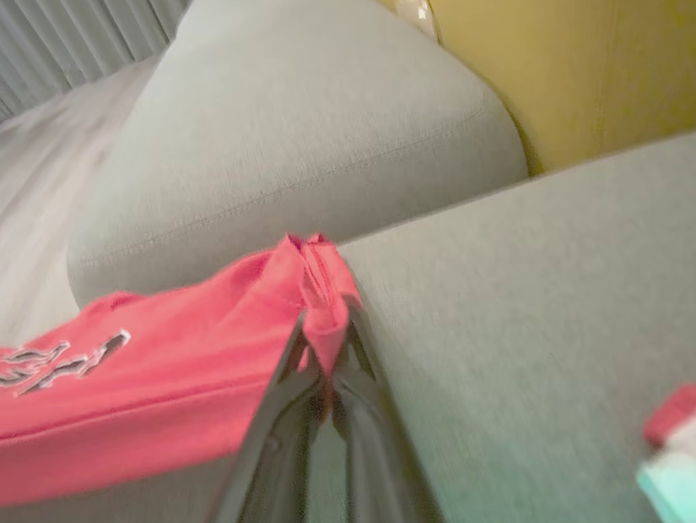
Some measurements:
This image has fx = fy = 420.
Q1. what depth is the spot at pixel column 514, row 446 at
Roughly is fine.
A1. 15 cm.

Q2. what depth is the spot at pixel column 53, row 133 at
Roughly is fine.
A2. 236 cm.

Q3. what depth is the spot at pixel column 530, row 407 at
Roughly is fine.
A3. 16 cm.

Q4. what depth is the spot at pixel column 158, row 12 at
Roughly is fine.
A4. 305 cm.

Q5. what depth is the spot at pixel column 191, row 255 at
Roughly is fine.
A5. 45 cm.

